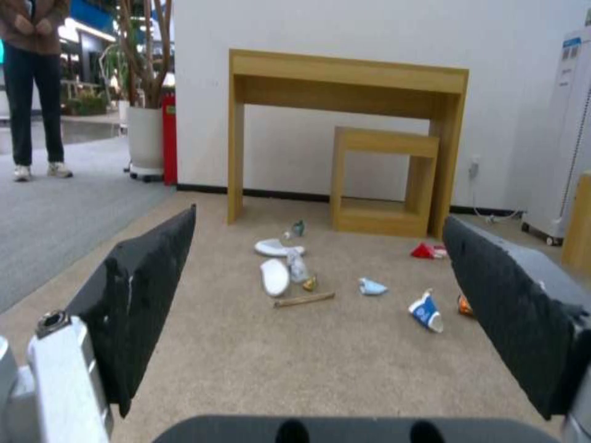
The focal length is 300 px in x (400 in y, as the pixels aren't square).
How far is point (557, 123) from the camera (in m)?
1.912
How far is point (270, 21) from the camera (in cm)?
216.6
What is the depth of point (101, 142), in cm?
441.9
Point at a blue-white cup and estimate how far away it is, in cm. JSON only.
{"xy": [426, 311], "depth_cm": 105.8}
